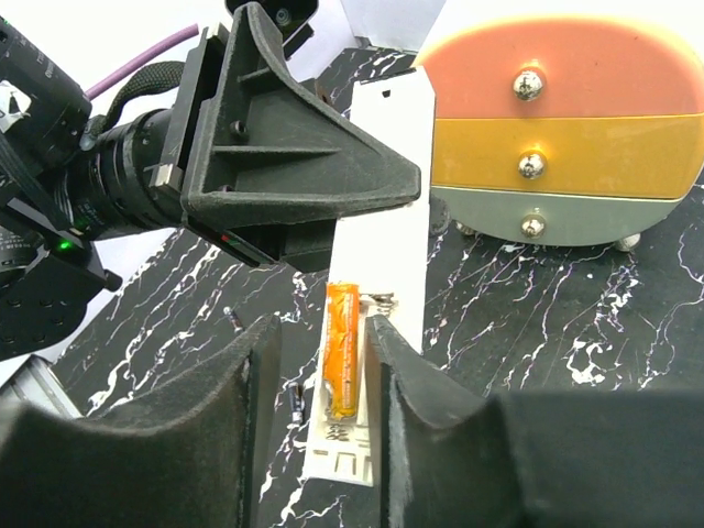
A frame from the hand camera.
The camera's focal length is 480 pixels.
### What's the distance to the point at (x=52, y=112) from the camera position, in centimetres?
Around 20.5cm

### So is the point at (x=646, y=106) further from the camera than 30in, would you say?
No

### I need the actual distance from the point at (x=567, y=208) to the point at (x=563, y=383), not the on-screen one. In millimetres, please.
Around 151mm

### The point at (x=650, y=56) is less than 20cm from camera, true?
No

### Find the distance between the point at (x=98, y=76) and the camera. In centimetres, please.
Around 58.7cm

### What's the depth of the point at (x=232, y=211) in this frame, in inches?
Around 6.8in

